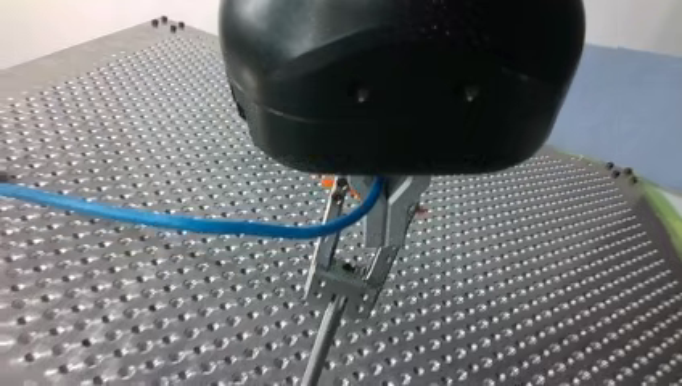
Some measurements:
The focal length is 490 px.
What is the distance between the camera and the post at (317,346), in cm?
Around 23.7 cm.

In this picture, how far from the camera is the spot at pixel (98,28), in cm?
That's 126.0 cm.

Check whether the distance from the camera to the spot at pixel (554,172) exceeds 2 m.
no

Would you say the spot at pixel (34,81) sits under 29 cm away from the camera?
no

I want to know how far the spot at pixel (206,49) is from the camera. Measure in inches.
It's about 29.7 in away.

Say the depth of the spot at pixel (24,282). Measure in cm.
About 31.3 cm.

